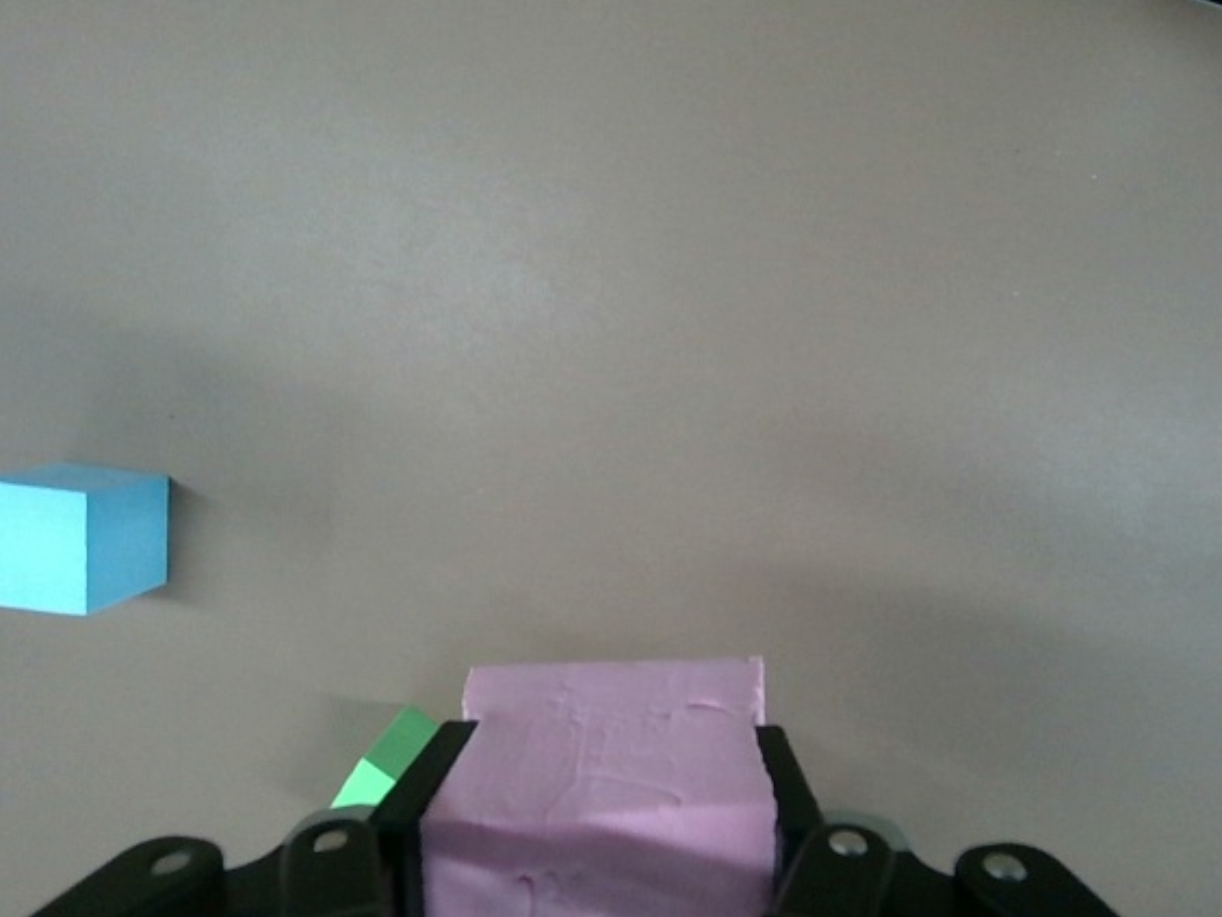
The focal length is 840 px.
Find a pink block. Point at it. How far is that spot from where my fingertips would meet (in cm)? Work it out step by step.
Where the fingertips would meet: pixel (610, 795), depth ~ 16.4 cm
Pink block: pixel (601, 824), depth ~ 12.7 cm
Forward = object depth - fingertip depth = 12.7 - 16.4 = -3.7 cm
Right of the fingertips ~ 0.1 cm
Down from the fingertips ~ -1.0 cm
Straight-line distance = sqrt(forward**2 + right**2 + down**2) = sqrt((-3.7)**2 + 0.1**2 + (-1.0)**2) = 3.8 cm
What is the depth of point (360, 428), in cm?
43.1
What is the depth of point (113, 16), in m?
0.409
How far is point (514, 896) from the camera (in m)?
0.128
